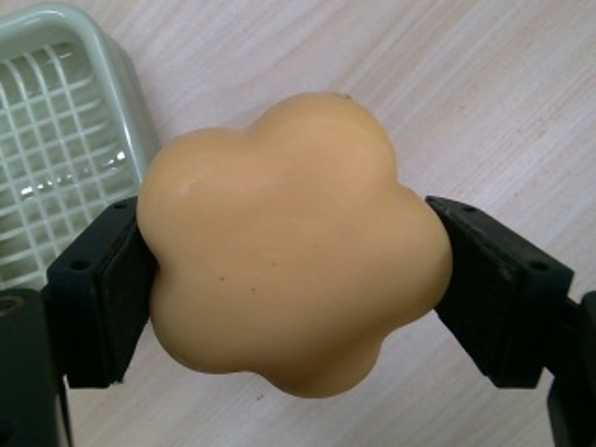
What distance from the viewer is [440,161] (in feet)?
0.620

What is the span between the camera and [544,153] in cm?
19.3

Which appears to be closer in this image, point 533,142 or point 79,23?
point 79,23

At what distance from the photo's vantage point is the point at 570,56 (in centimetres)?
19.4

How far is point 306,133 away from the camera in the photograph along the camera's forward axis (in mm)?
73

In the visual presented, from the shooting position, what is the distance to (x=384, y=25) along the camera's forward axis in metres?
0.186

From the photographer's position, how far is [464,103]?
0.190 meters

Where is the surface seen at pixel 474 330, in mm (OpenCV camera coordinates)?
(35, 22, 84)

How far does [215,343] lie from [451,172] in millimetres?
149

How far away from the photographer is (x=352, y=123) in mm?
75

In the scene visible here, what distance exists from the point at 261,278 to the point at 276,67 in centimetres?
13.5

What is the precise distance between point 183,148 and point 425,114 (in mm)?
143

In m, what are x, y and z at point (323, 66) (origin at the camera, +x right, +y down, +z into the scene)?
(0.011, -0.072, 0.184)

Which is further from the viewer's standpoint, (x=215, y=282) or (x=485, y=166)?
(x=485, y=166)

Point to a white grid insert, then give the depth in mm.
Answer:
(17, 140), 165 mm

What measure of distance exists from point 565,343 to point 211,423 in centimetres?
15.5

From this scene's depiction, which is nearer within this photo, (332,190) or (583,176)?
(332,190)

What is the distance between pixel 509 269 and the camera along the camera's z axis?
0.075m
